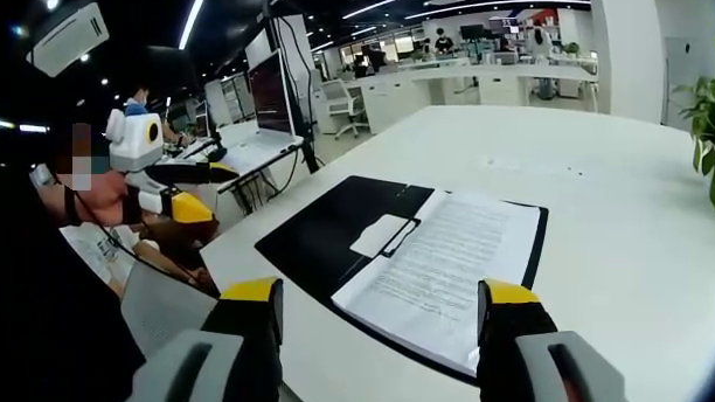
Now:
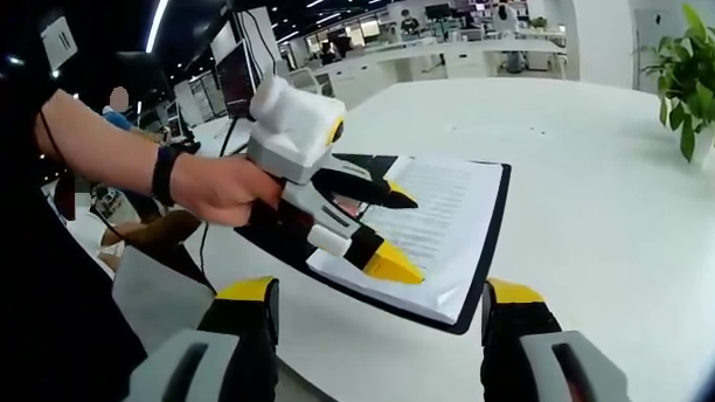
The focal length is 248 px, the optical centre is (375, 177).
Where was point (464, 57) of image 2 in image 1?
[497, 81]
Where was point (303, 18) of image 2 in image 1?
[338, 29]
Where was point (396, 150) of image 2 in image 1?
[431, 182]
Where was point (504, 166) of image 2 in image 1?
[541, 210]
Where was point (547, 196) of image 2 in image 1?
[581, 247]
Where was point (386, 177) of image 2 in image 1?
[419, 212]
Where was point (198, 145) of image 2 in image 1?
[223, 151]
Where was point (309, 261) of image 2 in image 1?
[334, 297]
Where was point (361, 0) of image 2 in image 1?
[397, 15]
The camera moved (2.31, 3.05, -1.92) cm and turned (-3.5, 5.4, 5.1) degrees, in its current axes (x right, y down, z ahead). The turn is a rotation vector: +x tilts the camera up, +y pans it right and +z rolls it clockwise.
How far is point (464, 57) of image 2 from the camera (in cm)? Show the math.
In image 1: (497, 81)
Lens distortion: too large to triangulate
Depth by eye ≈ 206.5 cm
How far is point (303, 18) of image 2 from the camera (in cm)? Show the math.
In image 1: (338, 29)
Lens distortion: too large to triangulate
Depth by eye ≈ 471.5 cm
